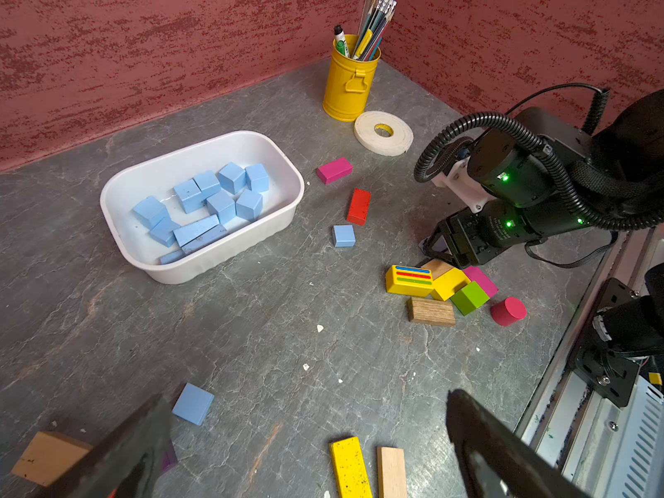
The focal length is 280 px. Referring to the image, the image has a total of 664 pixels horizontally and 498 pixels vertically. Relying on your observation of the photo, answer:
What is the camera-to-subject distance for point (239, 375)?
1.036ft

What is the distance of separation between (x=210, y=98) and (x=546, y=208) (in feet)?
1.965

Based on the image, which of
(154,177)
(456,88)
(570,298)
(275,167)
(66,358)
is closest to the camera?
(66,358)

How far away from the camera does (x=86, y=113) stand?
16.93 inches

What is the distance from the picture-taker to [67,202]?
14.81 inches

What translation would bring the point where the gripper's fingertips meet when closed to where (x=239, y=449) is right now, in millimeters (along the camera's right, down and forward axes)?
(-88, 144, 187)

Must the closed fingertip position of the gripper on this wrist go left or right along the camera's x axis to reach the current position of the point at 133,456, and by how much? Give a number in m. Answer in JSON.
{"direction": "left", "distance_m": 0.045}

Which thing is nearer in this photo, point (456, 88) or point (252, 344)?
point (252, 344)

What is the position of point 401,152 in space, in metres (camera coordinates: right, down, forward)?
(0.135, -0.182, 0.573)

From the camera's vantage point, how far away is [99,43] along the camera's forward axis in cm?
38.3

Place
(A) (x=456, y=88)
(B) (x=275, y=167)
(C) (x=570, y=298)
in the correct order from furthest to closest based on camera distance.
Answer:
(A) (x=456, y=88) > (C) (x=570, y=298) > (B) (x=275, y=167)

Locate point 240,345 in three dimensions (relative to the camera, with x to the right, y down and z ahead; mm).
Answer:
(-112, 110, 332)

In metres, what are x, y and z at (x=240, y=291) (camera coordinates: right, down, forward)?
(-0.124, 0.054, 0.366)

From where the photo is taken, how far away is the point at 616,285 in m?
0.491

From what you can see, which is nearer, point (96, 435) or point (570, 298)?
point (96, 435)

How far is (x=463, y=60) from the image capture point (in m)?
0.681

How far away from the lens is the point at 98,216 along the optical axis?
0.377 meters

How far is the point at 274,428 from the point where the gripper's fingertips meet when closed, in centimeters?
24.8

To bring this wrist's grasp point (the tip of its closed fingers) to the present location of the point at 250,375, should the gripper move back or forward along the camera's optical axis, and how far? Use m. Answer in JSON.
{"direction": "forward", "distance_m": 0.223}

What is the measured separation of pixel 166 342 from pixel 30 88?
0.395 meters

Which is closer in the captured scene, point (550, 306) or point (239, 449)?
point (239, 449)

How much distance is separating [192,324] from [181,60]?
44.7cm

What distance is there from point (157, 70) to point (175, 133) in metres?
0.101

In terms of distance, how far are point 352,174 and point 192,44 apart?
0.360 m

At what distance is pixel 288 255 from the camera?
0.409 meters

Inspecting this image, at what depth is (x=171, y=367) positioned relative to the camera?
304 mm

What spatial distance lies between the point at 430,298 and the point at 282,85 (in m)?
0.525
